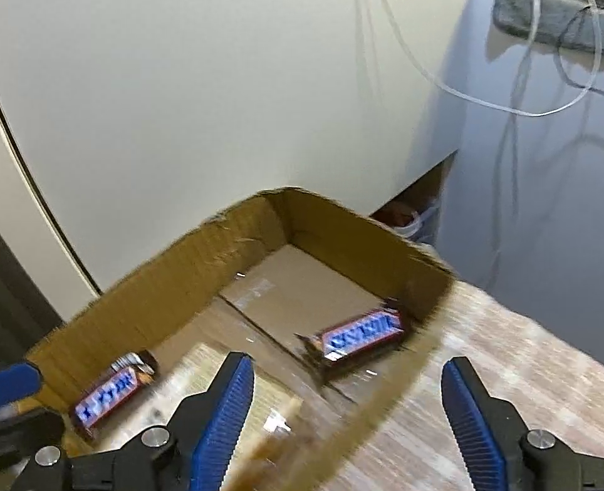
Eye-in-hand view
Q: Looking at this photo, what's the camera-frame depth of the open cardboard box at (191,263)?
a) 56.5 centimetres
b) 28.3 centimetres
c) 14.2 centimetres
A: b) 28.3 centimetres
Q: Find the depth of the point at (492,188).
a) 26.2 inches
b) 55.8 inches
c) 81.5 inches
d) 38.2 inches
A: a) 26.2 inches
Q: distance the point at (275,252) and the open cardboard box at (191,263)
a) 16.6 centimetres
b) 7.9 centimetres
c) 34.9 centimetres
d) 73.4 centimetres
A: b) 7.9 centimetres
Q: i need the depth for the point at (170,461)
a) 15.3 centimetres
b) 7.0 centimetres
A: b) 7.0 centimetres
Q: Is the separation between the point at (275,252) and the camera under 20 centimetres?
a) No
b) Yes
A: a) No
